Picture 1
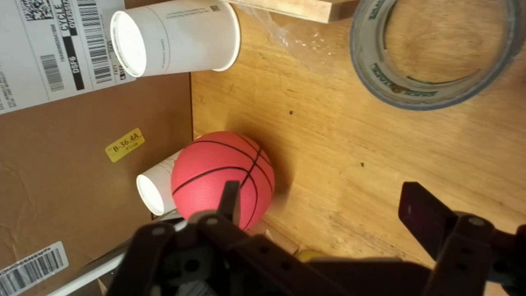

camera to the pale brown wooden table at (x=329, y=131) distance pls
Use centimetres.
30.4 cm
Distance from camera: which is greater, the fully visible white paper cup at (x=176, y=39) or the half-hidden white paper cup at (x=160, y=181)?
the half-hidden white paper cup
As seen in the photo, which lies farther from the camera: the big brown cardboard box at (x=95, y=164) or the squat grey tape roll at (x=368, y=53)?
the big brown cardboard box
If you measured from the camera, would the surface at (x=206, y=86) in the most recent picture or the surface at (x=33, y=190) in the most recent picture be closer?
the surface at (x=33, y=190) in the most recent picture
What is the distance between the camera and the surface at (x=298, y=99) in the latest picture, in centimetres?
31.4 cm
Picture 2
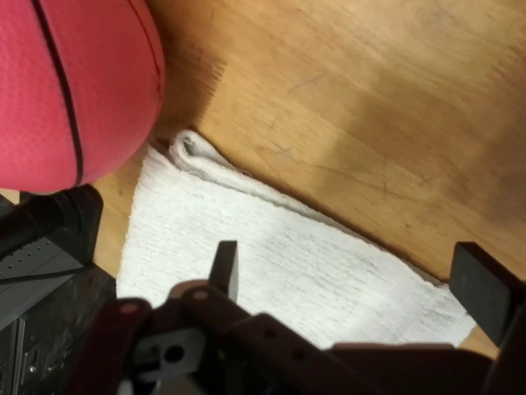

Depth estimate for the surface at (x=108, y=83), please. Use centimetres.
16.2 cm
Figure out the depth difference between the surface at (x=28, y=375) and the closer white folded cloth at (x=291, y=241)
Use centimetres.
98.5 cm
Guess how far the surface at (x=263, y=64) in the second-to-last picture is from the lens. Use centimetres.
32.6 cm
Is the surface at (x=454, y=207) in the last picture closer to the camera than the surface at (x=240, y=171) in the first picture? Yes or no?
yes
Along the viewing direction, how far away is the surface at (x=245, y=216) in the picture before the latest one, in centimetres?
31.3 cm
